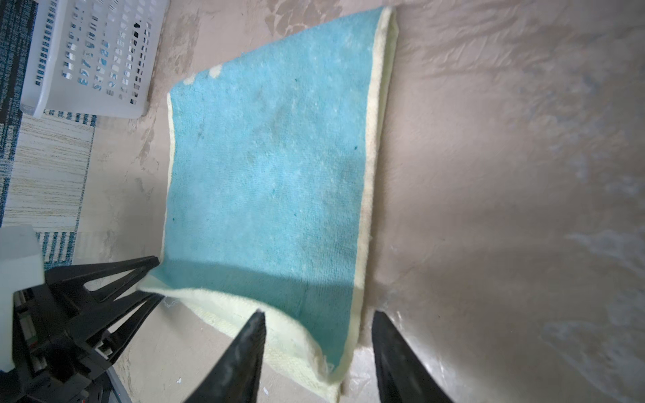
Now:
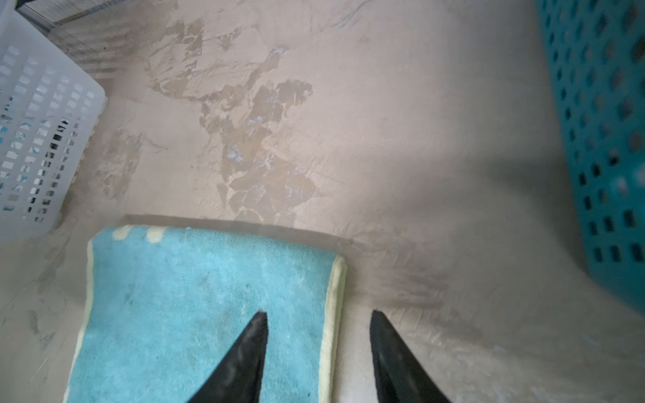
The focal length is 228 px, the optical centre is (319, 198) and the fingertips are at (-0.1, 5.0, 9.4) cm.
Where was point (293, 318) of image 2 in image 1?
[340, 88]
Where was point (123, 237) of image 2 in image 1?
[192, 81]
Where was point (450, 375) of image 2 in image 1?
[520, 90]
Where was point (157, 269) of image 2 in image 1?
[220, 103]
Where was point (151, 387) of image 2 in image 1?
[221, 188]
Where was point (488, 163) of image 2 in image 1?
out of view
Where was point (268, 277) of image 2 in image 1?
[315, 59]
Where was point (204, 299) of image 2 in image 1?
[259, 110]
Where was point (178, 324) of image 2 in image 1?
[239, 139]
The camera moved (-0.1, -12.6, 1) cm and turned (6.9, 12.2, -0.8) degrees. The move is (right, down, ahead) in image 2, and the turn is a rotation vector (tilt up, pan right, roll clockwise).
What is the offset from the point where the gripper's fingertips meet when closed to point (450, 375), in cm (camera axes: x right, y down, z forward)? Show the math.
Same point in image 1: (520, 90)
Lens distortion: small
With the camera's turn undone = (520, 90) rotated by (-6.9, -12.2, 0.8) degrees = (441, 136)
Parallax in y = 136 - 375 = -239 px
Pixels from centre = 136 - 198 = -62 px
Depth = (focal length * move down - pixels from centre * move ahead) / parallax = (228 * (-12.6) - (-62) * 1) / (-239) = (-2872.8 - (-62)) / (-239) = -2810.8 / (-239) = 11.8 cm
Right of the camera ≈ 6.8 cm
Down from the camera ≈ 8.6 cm
From the fingertips = (right, down, depth) - fingertips = (6.8, 8.6, 11.8) - (-0.1, 5.0, 9.4) = (6.9, 3.6, 2.4) cm
Would closing now pinch that exact spot? no
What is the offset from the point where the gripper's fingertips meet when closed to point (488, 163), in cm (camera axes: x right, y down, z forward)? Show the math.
Same point in image 1: out of view, so can't triangulate
Depth ≈ 13.7 cm
Right of the camera = (x - centre x) * depth / focal length = (488 - 319) * 13.7 / 228 = 10.2 cm
Down from the camera = (y - centre y) * depth / focal length = (163 - 198) * 13.7 / 228 = -2.1 cm
From the fingertips = (right, down, depth) - fingertips = (10.2, -2.1, 13.7) - (-0.1, 5.0, 9.4) = (10.3, -7.1, 4.3) cm
Would closing now pinch that exact spot? no
